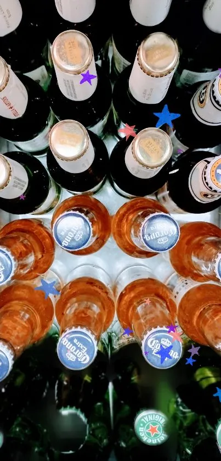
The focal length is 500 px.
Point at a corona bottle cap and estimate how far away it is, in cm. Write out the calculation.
Pixel: (77, 348)
Opposite edges: (71, 369), (82, 328)
Span in the image = √((82 − 71)² + (369 − 328)²) = 42 px
True span ≈ 3.1 cm
Distance = focal length × true span / span in the image = 500 × 3.1 / 42 = 36.9 cm
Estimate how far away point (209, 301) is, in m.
0.421
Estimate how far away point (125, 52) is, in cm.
41.8
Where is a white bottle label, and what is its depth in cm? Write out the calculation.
Pixel: (148, 85)
Opposite edges: (129, 78), (166, 92)
Span in the image = √((166 − 129)² + (92 − 78)²) = 40 px
True span ≈ 2.7 cm
Distance = focal length × true span / span in the image = 500 × 2.7 / 40 = 33.8 cm
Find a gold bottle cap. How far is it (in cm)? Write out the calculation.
Pixel: (158, 54)
Opposite edges: (153, 76), (163, 32)
Span in the image = √((163 − 153)² + (76 − 32)²) = 45 px
True span ≈ 3.0 cm
Distance = focal length × true span / span in the image = 500 × 3.0 / 45 = 33.3 cm
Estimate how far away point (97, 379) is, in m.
0.486
